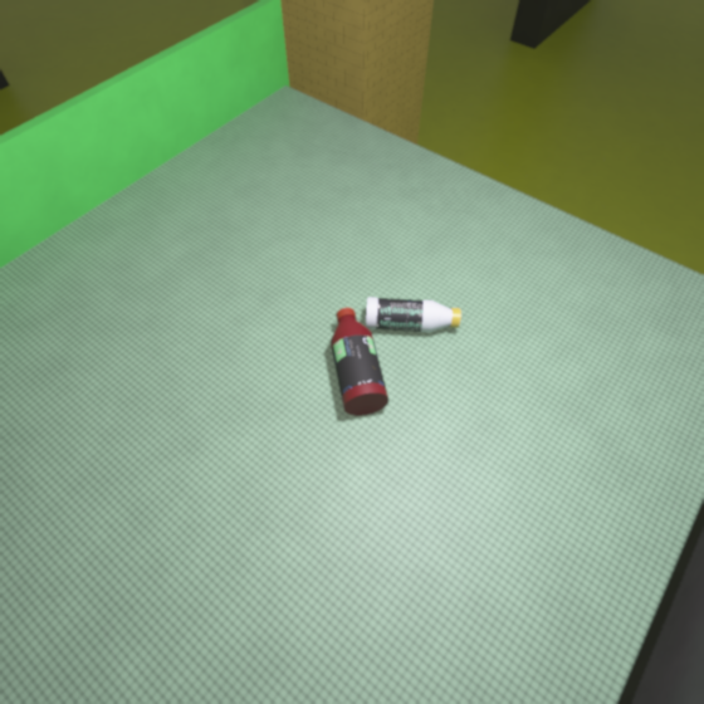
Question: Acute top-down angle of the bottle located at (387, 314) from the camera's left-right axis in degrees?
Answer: 4

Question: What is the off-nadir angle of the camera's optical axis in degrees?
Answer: 34

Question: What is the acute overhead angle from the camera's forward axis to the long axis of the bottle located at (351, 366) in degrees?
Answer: 10

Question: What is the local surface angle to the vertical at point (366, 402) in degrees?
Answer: 0

